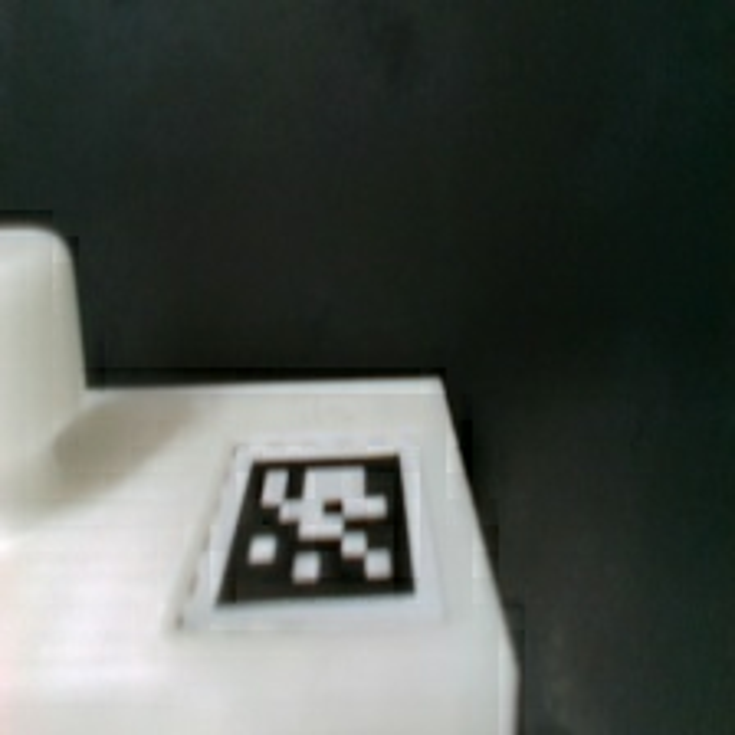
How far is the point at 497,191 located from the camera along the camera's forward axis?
0.103m

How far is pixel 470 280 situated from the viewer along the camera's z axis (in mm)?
106

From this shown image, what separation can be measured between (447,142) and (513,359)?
29 mm

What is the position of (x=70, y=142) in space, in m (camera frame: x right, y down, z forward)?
(-0.060, -0.025, 0.103)

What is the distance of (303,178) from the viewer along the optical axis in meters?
0.103

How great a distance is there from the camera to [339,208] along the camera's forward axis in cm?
10.4

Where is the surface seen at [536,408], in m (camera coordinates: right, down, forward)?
(0.034, 0.006, 0.109)

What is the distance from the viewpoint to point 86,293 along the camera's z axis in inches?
4.27

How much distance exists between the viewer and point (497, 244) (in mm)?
104

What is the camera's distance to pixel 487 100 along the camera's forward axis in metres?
0.100

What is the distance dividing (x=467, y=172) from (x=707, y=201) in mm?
47

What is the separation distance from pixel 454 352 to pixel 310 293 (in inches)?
1.21

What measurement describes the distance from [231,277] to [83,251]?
0.030 metres

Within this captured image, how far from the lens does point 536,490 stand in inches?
4.41

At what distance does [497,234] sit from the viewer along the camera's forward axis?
4.10 inches

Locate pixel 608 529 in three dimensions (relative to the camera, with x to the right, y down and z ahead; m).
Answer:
(0.051, 0.021, 0.113)

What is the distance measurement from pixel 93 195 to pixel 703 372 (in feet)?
0.414
